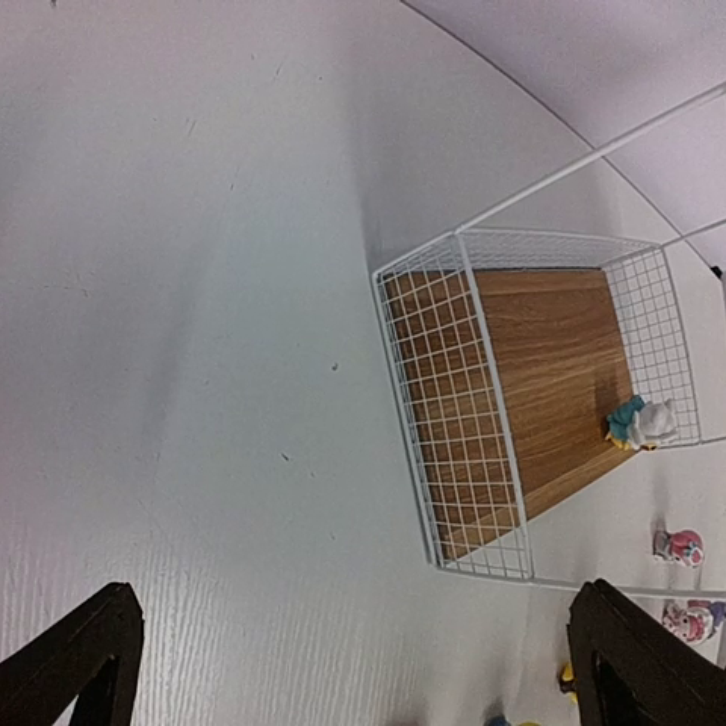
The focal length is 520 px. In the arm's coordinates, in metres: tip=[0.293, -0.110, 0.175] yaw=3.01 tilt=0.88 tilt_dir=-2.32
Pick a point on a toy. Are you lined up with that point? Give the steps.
Toy: pixel (639, 424)
Going straight down, the gripper lands at: (155, 531)
Gap right in the picture ~ 0.366 m
Gap up in the picture ~ 0.067 m
Picture right, in the arm's axes = (cos(yaw), sin(yaw)) = (cos(3.01), sin(3.01)) = (-0.991, 0.131)
Picture up, in the arm's axes = (-sin(yaw), cos(yaw)) = (-0.131, -0.991)
Move = gap right * picture right + gap up * picture up = 0.366 * (-0.991, 0.131) + 0.067 * (-0.131, -0.991) = (-0.371, -0.018) m
Goal = tip + move = (0.293, -0.110) + (-0.371, -0.018) = (-0.078, -0.128) m
Length of the move = sqrt((-0.371)**2 + (-0.018)**2) = 0.371 m
Lined up (within 0.02 m)? 0.371 >= 0.02, so no
